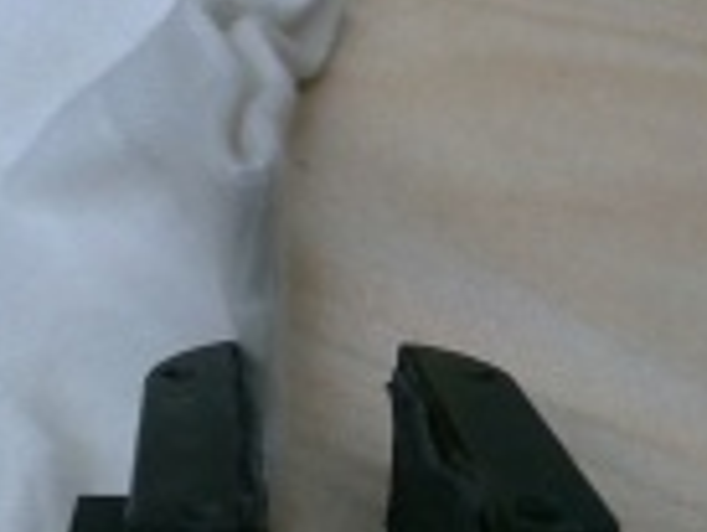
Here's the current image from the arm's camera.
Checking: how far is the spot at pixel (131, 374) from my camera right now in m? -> 0.104 meters
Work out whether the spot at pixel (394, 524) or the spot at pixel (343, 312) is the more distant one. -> The spot at pixel (343, 312)
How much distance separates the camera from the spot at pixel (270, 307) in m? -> 0.112 meters
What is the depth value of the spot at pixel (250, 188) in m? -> 0.114 meters
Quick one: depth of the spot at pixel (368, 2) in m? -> 0.148 meters
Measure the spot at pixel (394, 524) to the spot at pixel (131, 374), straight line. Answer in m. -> 0.028 meters
